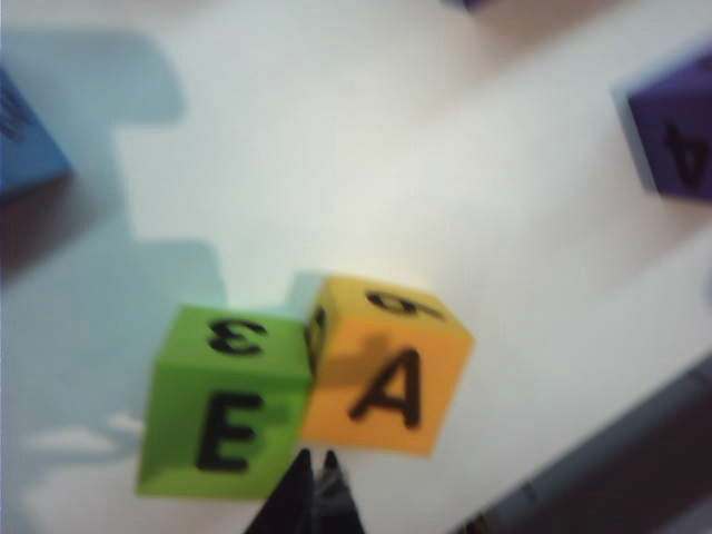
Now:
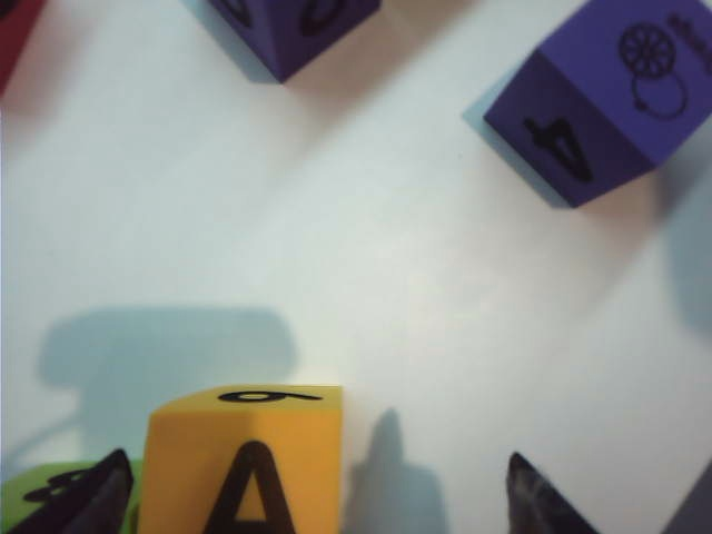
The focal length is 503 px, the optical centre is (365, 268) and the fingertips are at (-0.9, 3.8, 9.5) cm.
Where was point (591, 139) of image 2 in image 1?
out of view
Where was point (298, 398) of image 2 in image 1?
[429, 317]
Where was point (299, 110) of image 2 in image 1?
[476, 47]
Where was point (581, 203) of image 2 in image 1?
[667, 193]
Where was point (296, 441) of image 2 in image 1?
[435, 352]
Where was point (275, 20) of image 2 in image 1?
out of view
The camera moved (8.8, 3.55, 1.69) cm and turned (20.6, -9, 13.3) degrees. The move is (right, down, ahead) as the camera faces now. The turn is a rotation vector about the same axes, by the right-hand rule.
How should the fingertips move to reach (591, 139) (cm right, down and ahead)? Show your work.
Match in image 1: out of view, so can't triangulate
Depth: about 15.8 cm
Right of the camera = (x - centre x) * depth / focal length = (591 - 365) * 15.8 / 503 = 7.1 cm
Down from the camera = (y - centre y) * depth / focal length = (139 - 268) * 15.8 / 503 = -4.1 cm
Offset = (right, down, depth) - fingertips = (7.1, -4.1, 15.8) - (-0.9, 3.8, 9.5) = (8.0, -7.9, 6.3) cm
If I closed now, would that point be between the fingertips? no
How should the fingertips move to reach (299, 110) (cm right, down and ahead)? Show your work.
Match in image 1: (476, 47)
Lens distortion: small
Corrected for the turn = (476, 47) rotated by (-20.6, 9, -13.3) degrees = (516, 208)
Disparity in x = 516 - 299 = 217 px
Pixels from centre = 516 - 365 = 151 px
Depth = (focal length * move right - pixels from centre * move ahead) / disparity = (503 * 8.8 - 151 * 1.69) / 217 = (4426.4 - 255.19) / 217 = 4171.21 / 217 = 19.2 cm
Right of the camera = (x - centre x) * depth / focal length = (299 - 365) * 19.2 / 503 = -2.5 cm
Down from the camera = (y - centre y) * depth / focal length = (110 - 268) * 19.2 / 503 = -6.0 cm
Offset = (right, down, depth) - fingertips = (-2.5, -6.0, 19.2) - (-0.9, 3.8, 9.5) = (-1.6, -9.8, 9.7) cm
If I closed now, would that point be between the fingertips? no
